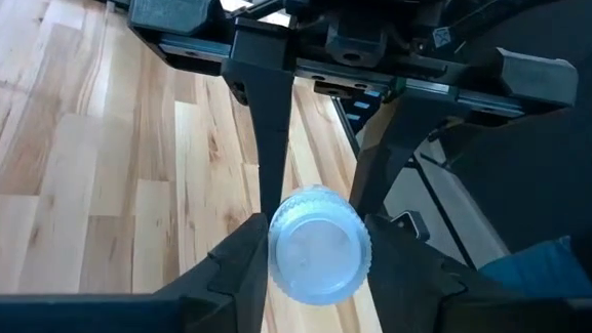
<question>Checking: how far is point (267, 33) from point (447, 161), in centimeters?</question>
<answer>238.8</answer>
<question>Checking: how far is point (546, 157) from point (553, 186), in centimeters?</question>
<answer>15.0</answer>
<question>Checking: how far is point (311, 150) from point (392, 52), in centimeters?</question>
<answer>41.0</answer>
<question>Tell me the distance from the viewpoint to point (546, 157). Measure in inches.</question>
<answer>65.1</answer>
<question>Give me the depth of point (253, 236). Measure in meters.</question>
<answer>0.086</answer>
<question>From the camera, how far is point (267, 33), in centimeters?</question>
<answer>15.1</answer>
